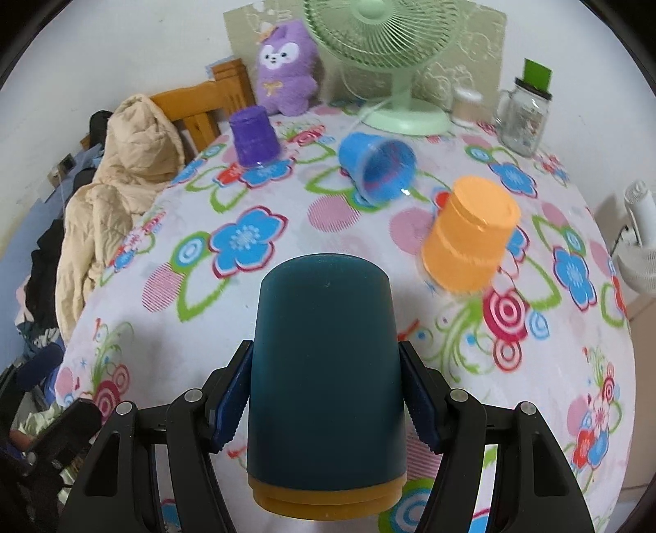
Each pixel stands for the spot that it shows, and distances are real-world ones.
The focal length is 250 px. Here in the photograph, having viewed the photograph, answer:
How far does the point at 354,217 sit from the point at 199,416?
222 millimetres

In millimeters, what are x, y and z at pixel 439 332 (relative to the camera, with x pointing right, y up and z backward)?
(86, -39, -176)

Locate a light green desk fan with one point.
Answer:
(393, 49)

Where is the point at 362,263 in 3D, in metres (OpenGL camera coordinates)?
(0.016, 0.008, -0.107)

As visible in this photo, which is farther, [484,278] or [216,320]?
[216,320]

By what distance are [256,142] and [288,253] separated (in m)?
0.178

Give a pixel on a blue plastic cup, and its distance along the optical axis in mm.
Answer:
(377, 165), 267 mm

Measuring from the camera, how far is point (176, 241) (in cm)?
26.3

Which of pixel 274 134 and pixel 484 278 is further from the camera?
pixel 274 134

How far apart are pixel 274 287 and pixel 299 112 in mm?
468

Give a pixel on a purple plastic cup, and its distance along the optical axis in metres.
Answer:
(255, 135), 0.285 metres

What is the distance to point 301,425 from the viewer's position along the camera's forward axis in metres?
0.073

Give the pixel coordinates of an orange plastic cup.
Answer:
(472, 233)

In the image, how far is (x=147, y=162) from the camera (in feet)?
1.583

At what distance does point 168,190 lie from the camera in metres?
0.333

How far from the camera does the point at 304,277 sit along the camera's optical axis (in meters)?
0.101

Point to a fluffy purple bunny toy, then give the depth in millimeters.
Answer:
[287,69], 351 millimeters

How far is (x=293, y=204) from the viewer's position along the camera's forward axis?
10.58 inches

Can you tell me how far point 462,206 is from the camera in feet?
0.449

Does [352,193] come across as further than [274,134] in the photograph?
No

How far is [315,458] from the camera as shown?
66 millimetres

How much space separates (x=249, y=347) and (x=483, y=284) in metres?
0.173
